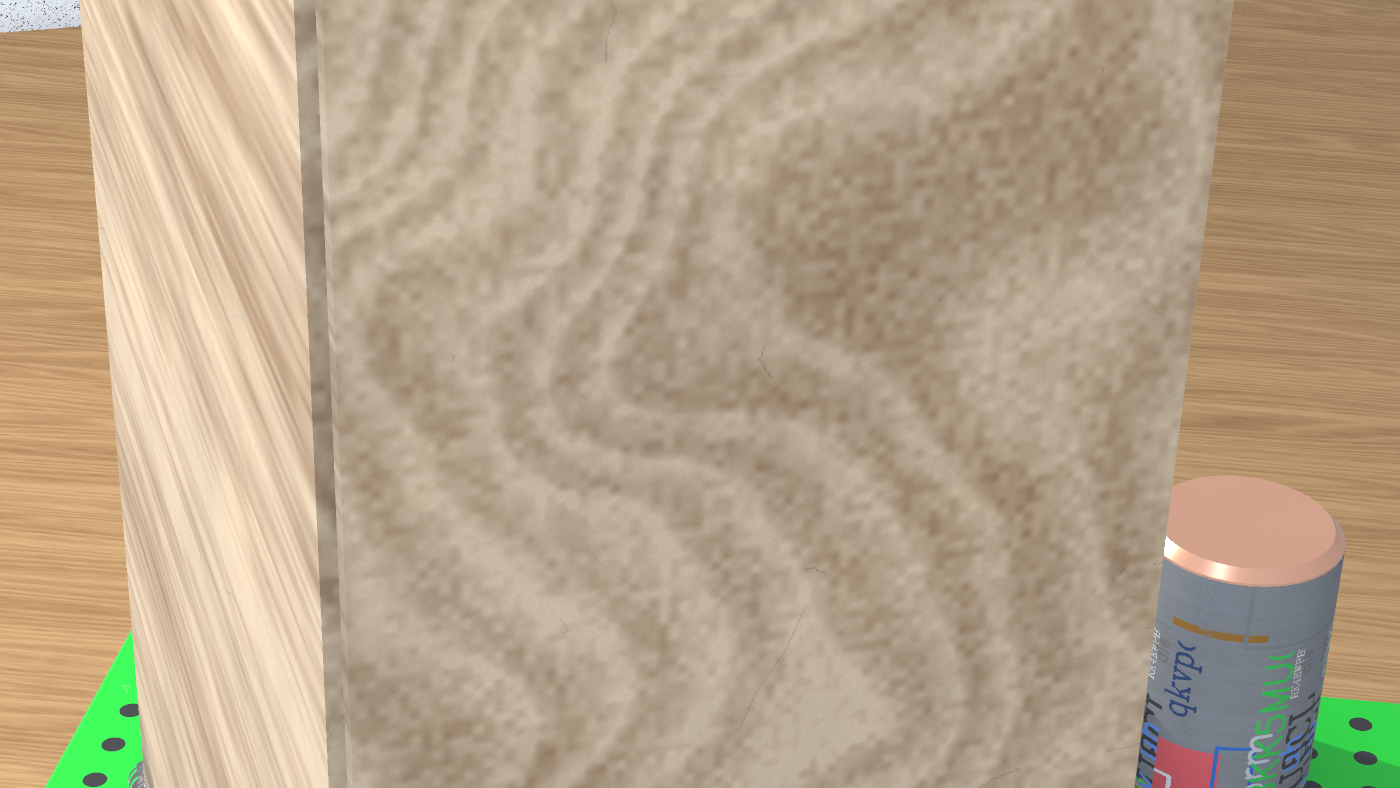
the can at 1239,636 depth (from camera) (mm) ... 1003
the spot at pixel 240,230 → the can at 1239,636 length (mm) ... 559
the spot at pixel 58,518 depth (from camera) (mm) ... 2919
